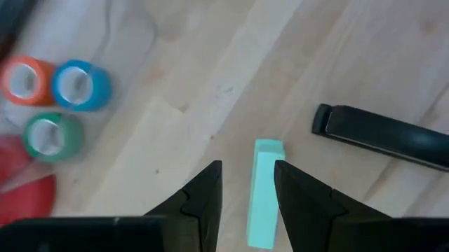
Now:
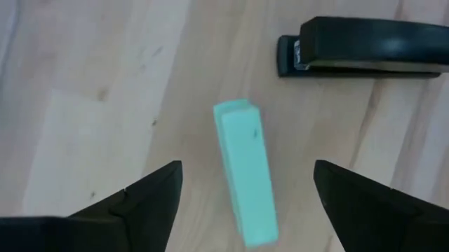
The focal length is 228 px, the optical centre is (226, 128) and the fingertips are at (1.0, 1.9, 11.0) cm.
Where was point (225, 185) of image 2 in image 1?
[247, 197]
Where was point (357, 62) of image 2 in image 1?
[363, 143]
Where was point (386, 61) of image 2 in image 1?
[382, 148]
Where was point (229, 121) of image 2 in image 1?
[261, 157]
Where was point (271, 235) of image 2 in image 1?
[268, 244]
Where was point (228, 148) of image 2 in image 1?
[256, 175]
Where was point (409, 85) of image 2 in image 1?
[422, 171]
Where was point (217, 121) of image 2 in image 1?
[255, 152]
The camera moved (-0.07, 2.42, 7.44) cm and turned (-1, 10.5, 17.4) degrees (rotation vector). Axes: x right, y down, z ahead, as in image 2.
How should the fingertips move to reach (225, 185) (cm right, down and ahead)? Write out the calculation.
Same point in image 1: (247, 197)
Lens distortion: small
Corrected for the turn = (247, 197) rotated by (1, -10.5, -17.4) degrees = (225, 189)
Parallax in y = 189 - 185 = 4 px, too small to triangulate
Estimated depth ≈ 21.1 cm
Right of the camera = (x - centre x) · depth / focal length = (225 - 226) · 21.1 / 228 = -0.1 cm
Down from the camera = (y - centre y) · depth / focal length = (185 - 128) · 21.1 / 228 = 5.3 cm
From the fingertips = (right, down, depth) - fingertips = (-0.1, 5.3, 21.1) - (1.0, 1.9, 11.0) = (-1.1, 3.4, 10.1) cm
If I closed now, would that point be between the fingertips? no
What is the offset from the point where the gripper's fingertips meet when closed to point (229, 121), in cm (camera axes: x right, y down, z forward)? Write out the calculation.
Same point in image 1: (261, 157)
Lens distortion: small
Corrected for the turn = (261, 157) rotated by (1, -10.5, -17.4) degrees = (226, 147)
Parallax in y = 147 - 121 = 26 px
Pixels from centre = 147 - 128 = 19 px
Depth = (focal length · move down - pixels from centre · move ahead) / parallax = (228 · 2.42 - 19 · 7.44) / 26 = (551.76 - 141.36) / 26 = 410.4 / 26 = 15.8 cm
Right of the camera = (x - centre x) · depth / focal length = (229 - 226) · 15.8 / 228 = 0.2 cm
Down from the camera = (y - centre y) · depth / focal length = (121 - 128) · 15.8 / 228 = -0.5 cm
From the fingertips = (right, down, depth) - fingertips = (0.2, -0.5, 15.8) - (1.0, 1.9, 11.0) = (-0.8, -2.4, 4.8) cm
If I closed now, would that point be between the fingertips? no
